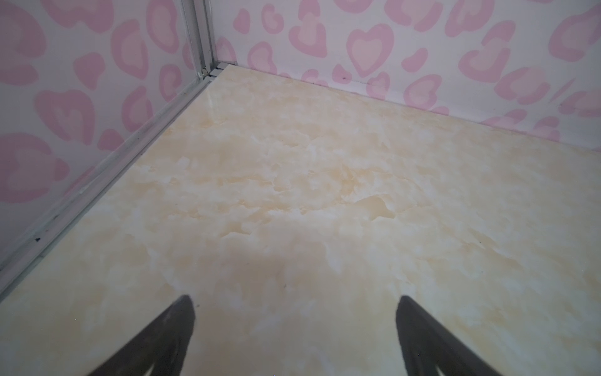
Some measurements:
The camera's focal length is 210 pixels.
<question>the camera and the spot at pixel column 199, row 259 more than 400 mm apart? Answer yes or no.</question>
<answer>no</answer>
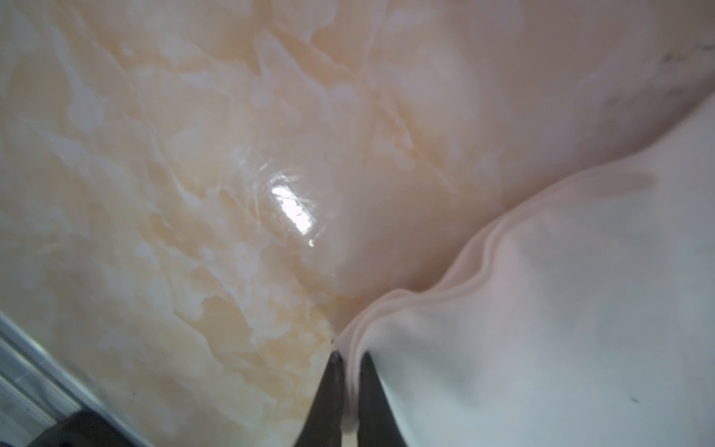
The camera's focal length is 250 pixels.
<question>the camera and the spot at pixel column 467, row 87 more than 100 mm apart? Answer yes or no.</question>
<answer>no</answer>
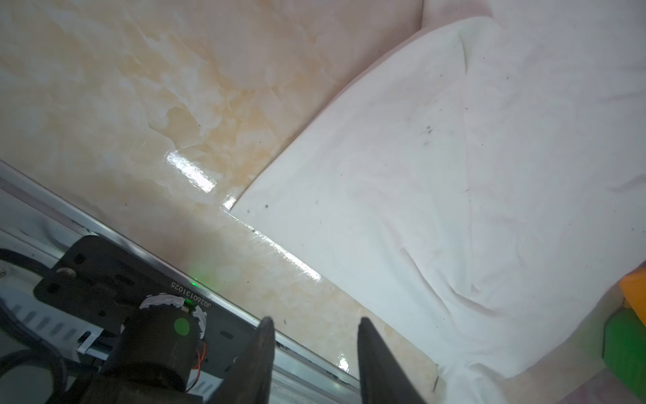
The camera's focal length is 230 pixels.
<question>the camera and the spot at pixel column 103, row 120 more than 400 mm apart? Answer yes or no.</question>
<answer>no</answer>
